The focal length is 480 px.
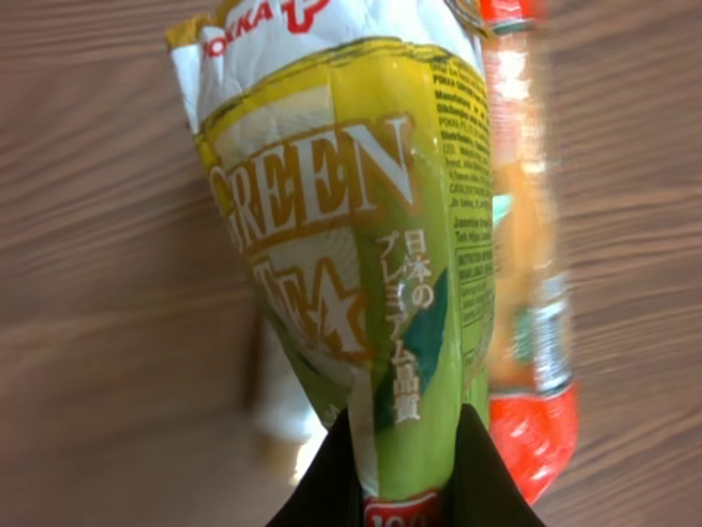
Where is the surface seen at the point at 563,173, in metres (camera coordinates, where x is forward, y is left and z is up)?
(0.282, -0.131, 0.056)

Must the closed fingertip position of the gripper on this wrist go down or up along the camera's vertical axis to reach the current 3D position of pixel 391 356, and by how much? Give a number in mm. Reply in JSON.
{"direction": "up", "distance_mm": 22}

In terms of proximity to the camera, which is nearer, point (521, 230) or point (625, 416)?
point (521, 230)

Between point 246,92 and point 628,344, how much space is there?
0.323 metres

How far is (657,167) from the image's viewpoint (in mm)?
287

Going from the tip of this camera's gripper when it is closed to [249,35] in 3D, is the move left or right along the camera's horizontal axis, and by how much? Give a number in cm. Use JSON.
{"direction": "left", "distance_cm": 2.2}

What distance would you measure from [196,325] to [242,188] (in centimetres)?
22.5

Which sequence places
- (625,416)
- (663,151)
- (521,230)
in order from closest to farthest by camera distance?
(521,230) → (663,151) → (625,416)

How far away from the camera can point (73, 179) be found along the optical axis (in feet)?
0.853

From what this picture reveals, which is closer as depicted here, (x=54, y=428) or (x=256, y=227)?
(x=256, y=227)

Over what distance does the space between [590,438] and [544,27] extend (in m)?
0.269

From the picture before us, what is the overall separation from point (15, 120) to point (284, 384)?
195mm

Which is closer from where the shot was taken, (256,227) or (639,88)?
(256,227)

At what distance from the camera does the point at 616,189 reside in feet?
0.941

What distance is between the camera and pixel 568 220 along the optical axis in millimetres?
287

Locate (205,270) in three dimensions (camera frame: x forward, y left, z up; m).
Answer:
(0.273, 0.080, -0.004)

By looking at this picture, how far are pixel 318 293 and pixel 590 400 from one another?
0.309 meters

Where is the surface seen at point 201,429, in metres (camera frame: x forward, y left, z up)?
(0.287, 0.088, -0.098)

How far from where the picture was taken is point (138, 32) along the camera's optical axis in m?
0.252

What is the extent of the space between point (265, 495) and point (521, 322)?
190 millimetres

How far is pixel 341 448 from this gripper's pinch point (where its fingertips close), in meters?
0.032

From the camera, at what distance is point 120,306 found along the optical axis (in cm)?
27.2

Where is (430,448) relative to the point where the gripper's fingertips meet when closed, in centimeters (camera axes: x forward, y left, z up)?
(-3.6, -0.2, 1.1)

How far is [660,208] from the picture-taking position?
0.956ft

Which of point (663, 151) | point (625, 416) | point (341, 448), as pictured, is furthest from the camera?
point (625, 416)

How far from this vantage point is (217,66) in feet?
0.224

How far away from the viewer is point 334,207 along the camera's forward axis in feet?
0.199
